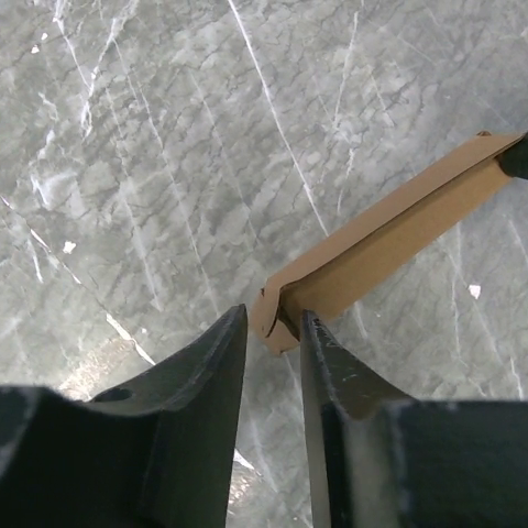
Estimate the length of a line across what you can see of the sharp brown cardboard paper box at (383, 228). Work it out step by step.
Actual span ≈ 2.9 cm
Opposite edges: (369, 209), (406, 261)
Span in pixels = sqrt((406 - 369)^2 + (261 - 209)^2) = 64 px
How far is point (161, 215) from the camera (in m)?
0.245
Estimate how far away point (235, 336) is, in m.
0.125
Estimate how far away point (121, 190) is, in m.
0.243
